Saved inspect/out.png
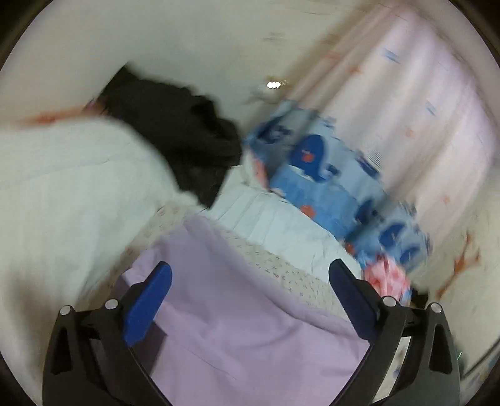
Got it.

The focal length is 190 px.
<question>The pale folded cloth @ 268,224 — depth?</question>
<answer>30.1 inches</answer>
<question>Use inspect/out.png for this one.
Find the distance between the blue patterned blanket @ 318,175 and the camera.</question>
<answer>39.6 inches</answer>
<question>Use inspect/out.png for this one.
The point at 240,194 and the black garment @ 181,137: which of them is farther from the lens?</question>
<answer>The point at 240,194</answer>
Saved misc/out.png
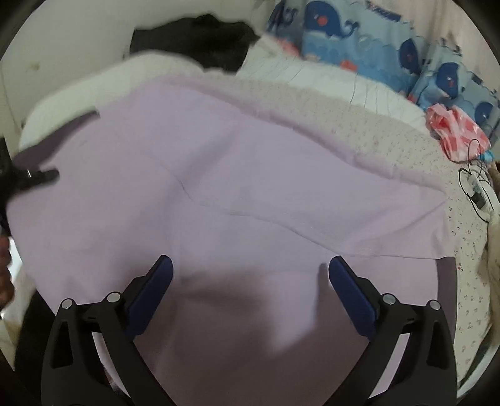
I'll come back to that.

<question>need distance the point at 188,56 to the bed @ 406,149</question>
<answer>32.3 inches</answer>
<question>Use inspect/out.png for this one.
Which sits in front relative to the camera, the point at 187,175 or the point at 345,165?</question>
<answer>The point at 187,175</answer>
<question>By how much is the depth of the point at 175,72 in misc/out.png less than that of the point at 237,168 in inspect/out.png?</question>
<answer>12.4 inches</answer>
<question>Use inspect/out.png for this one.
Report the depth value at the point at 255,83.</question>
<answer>39.4 inches</answer>
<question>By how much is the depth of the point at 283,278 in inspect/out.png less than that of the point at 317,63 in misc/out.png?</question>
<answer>6.3 inches</answer>
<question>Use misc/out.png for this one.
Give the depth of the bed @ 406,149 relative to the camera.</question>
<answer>15.1 inches</answer>
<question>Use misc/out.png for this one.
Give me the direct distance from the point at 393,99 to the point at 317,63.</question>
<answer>16.6 inches</answer>
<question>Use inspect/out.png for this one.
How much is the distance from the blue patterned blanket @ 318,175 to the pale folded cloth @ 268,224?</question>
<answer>18.1 inches</answer>
